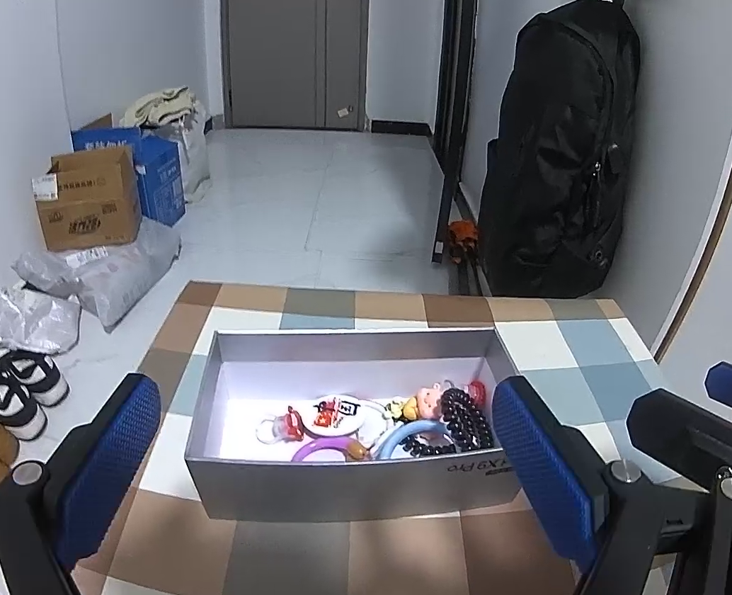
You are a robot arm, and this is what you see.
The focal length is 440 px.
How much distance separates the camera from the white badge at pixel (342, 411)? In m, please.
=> About 0.276m.
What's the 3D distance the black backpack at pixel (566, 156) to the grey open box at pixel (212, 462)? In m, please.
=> It's about 0.501m.
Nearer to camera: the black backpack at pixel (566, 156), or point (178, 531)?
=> Should be point (178, 531).
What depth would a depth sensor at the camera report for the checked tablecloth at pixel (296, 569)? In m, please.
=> Maybe 0.196m.
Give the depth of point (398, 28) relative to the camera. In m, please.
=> Roughly 2.090m.
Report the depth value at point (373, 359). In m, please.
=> 0.279m from the camera.
